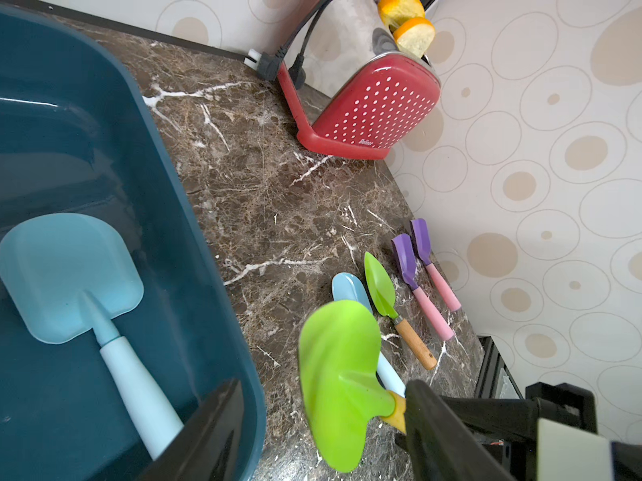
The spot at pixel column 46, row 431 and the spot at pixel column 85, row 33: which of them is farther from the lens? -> the spot at pixel column 85, row 33
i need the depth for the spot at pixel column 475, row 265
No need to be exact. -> roughly 27in
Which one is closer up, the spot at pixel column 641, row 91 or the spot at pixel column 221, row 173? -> the spot at pixel column 221, row 173
